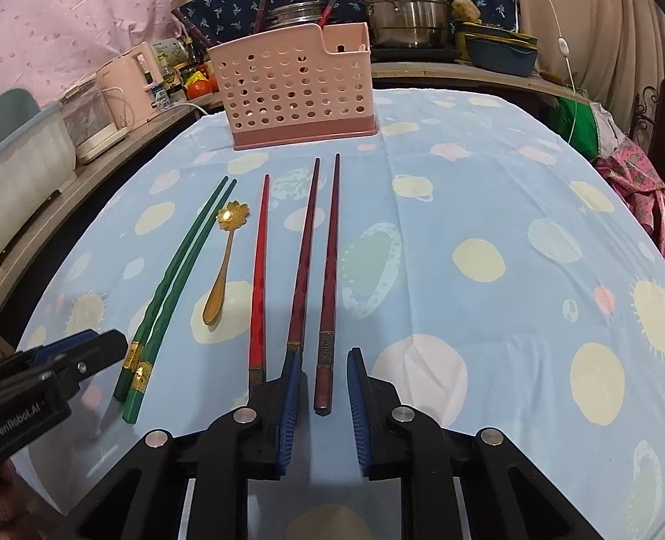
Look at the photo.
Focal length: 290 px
(1) Please identify which of the pink holder at <297, 88> and the pink kettle at <122, 95> is nearest the camera.
Solution: the pink holder
(2) In terms of distance from the camera, does the spot at pixel <395, 505> exceed the dark maroon chopstick at <329, 272>? Reply YES or NO.
Solution: NO
(3) depth from camera for the spot at pixel <281, 170>
A rough figure will do.
Solution: approx. 275 mm
(4) Distance from the pink kettle at <122, 95> to the dark maroon chopstick at <329, 272>? A rough figure will do.
Solution: approx. 828 mm
(5) Tell me the distance from the viewpoint to the spot at pixel <225, 386>. A rough figure will do.
Solution: approx. 131 mm
(6) Distance of the spot at pixel <281, 170> relative to the spot at pixel <404, 167>? A rough figure will do.
Solution: approx. 118 mm
(7) What's the distance from my viewpoint to the spot at pixel <182, 341>? A rough figure will do.
Solution: approx. 154 mm
(8) Which is nearest the camera out of the spot at pixel <498, 300> and the spot at pixel <404, 167>?
Solution: the spot at pixel <498, 300>
